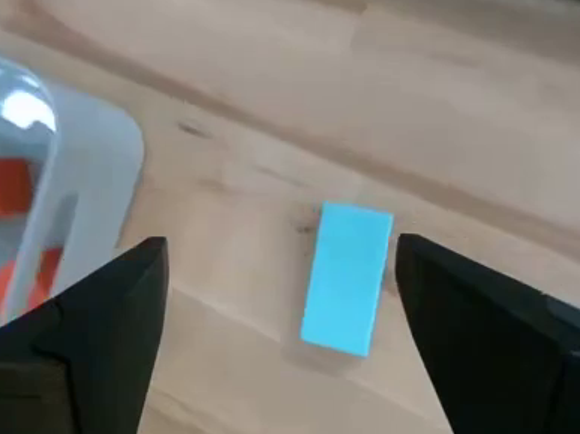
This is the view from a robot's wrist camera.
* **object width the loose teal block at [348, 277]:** 3.0 cm
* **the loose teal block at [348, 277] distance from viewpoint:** 20.6 cm
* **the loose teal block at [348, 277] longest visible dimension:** 6.1 cm
